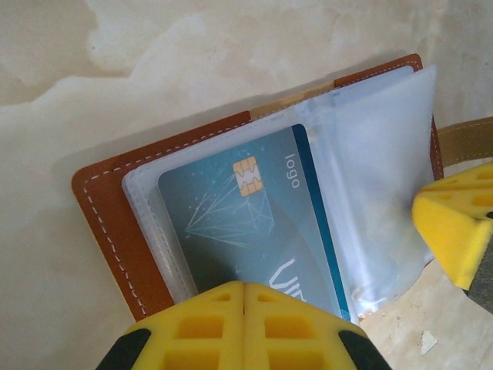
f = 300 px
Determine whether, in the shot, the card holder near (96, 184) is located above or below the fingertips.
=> Above
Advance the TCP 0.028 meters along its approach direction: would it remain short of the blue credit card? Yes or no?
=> No
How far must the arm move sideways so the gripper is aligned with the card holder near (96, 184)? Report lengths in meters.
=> 0.04 meters left
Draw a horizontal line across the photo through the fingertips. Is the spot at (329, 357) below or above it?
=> Below
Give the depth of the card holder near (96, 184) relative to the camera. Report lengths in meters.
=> 0.08 meters
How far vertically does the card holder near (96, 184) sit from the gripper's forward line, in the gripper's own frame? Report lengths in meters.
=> 0.04 meters up
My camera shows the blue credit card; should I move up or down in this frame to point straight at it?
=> Up
